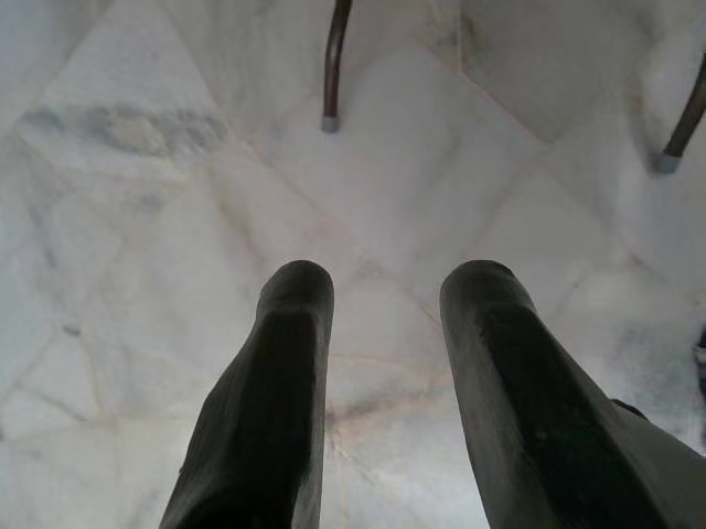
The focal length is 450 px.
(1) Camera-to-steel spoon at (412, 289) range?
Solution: I'd need a view that shows the steel spoon, and this one doesn't.
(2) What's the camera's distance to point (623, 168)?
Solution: 23.9 inches
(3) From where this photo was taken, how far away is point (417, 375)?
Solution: 25.6 inches
